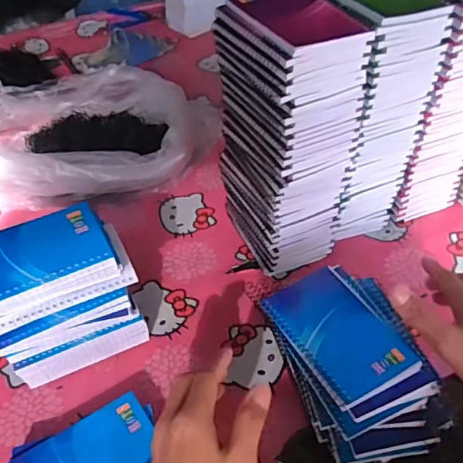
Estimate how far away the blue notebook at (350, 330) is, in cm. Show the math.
Endpoints: (297, 280), (385, 389)
True size ≈ 12.7 cm
Size in the image = sqrt((385 - 297)^2 + (389 - 280)^2) = 140 px
Focal length ≈ 500 px
Depth = focal length * true size / size in the image = 500 * 12.7 / 140 = 45.4 cm
